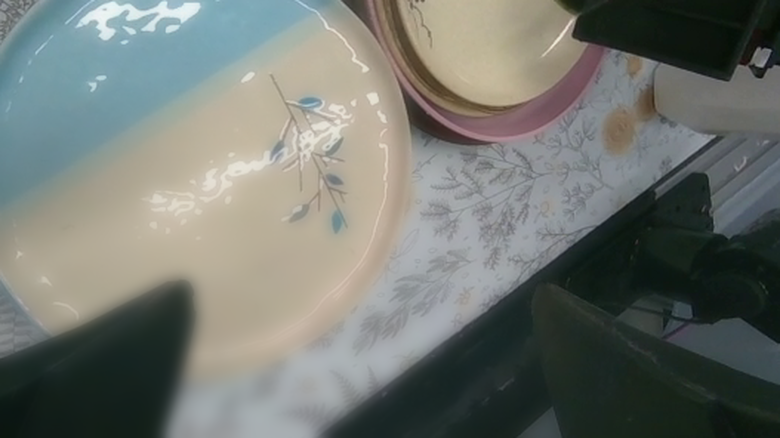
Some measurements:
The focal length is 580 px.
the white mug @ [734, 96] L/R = Right.
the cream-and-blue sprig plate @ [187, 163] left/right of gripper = Left.
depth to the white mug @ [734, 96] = 42 cm.
